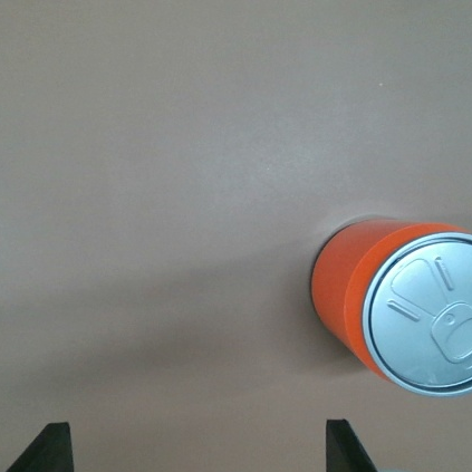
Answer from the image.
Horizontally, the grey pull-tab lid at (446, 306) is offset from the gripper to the right.
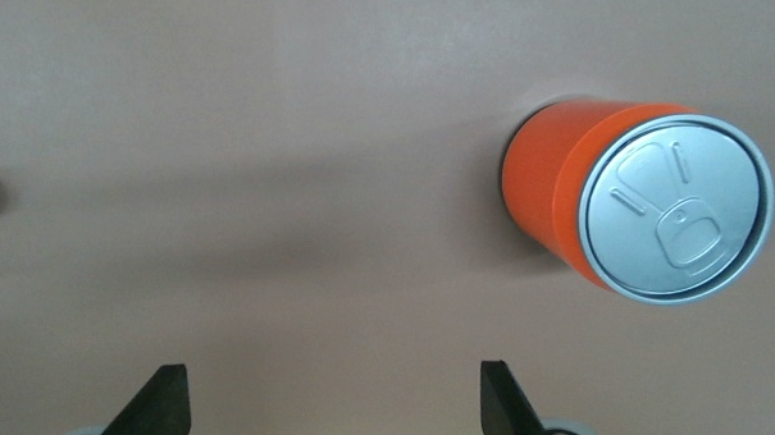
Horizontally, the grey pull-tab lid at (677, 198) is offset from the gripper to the right.
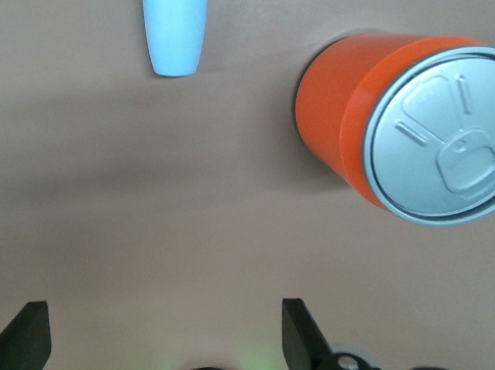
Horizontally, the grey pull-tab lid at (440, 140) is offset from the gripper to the right.
